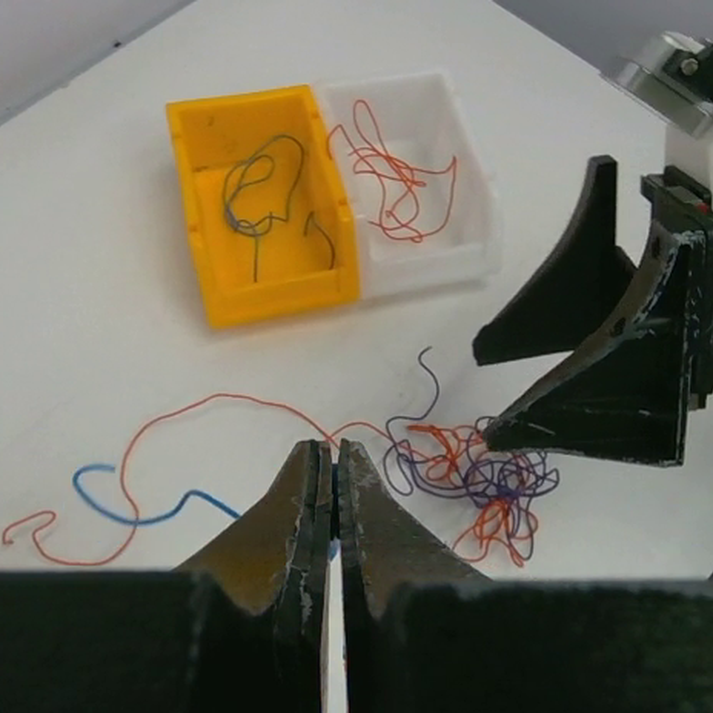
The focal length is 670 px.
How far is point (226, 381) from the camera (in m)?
0.52
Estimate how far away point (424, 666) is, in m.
0.03
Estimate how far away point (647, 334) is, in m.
0.26
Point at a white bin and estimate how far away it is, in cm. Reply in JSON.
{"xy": [461, 232], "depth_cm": 57.4}
